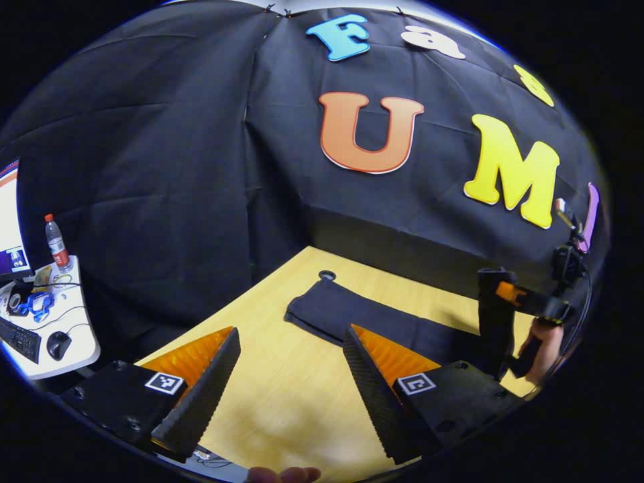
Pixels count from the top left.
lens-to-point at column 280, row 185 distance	74.0 cm
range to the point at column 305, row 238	82.4 cm
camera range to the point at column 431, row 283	65.3 cm
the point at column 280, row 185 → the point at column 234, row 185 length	17.0 cm
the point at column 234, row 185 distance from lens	70.7 cm
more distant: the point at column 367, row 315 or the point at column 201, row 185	the point at column 201, row 185
